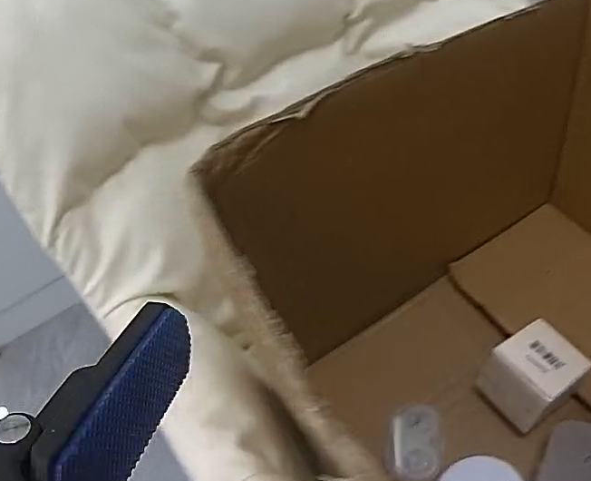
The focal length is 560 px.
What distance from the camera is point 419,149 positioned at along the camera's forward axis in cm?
32.2

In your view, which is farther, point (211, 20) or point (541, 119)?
point (211, 20)

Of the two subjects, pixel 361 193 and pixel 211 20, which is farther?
pixel 211 20

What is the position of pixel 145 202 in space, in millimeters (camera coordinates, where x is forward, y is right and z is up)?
(380, -105, 23)

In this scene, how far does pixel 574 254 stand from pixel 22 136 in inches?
16.88

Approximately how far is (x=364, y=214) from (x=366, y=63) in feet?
0.720

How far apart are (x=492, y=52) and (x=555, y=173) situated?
17.9 cm

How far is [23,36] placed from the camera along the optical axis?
12.99 inches

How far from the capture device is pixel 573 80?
1.184ft

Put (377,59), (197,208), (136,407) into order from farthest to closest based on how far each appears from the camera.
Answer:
1. (377,59)
2. (197,208)
3. (136,407)

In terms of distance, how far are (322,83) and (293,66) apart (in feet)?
0.099

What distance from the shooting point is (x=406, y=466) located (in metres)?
0.340

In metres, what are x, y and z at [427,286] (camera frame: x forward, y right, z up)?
(0.427, 0.102, -0.037)

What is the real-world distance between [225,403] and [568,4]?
12.75 inches

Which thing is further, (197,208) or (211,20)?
(211,20)

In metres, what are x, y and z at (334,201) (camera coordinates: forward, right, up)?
(0.310, 0.022, 0.021)

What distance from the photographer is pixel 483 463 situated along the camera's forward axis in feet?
1.055

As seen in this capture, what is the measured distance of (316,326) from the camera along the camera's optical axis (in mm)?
380

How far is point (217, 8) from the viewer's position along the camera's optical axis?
1.343 ft

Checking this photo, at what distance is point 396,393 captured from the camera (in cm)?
38.1

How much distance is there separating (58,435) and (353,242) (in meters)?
0.277

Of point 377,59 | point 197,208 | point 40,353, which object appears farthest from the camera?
point 40,353

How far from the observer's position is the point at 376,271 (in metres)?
0.378
